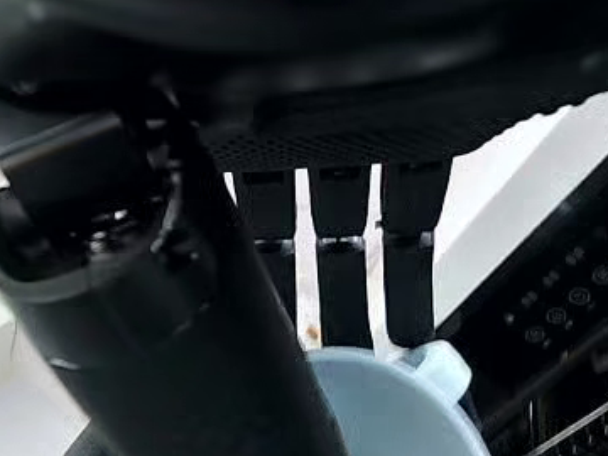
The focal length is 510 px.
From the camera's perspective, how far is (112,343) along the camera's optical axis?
6.4 centimetres

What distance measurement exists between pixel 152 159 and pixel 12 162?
1.6cm

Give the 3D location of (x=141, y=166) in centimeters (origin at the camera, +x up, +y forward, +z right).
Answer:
(0.7, 6.3, -2.0)

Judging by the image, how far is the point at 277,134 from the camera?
0.255ft

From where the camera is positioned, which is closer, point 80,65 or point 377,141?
point 80,65

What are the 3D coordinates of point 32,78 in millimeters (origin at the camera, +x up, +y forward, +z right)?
(16, 58, -30)

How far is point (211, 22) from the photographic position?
0.054m

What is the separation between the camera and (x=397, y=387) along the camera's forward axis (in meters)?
0.124

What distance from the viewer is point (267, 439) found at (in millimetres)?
77

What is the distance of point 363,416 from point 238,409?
64 millimetres

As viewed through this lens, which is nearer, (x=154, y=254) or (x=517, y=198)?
(x=154, y=254)

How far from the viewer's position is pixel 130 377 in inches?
2.63

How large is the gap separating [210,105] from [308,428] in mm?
52

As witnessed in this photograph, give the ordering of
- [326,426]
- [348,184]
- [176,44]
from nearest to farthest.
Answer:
1. [176,44]
2. [326,426]
3. [348,184]

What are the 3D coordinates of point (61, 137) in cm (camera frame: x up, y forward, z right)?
(1.0, 6.0, -2.8)

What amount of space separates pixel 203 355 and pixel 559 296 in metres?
0.440

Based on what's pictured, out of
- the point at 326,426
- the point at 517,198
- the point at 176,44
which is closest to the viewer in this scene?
the point at 176,44

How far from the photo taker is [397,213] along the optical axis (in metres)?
0.140

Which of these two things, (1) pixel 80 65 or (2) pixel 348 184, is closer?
(1) pixel 80 65

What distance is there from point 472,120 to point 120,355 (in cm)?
6.0

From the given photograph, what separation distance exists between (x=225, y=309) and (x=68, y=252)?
22 millimetres

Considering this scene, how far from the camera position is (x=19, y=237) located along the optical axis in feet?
0.210

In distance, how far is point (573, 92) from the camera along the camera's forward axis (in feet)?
0.241
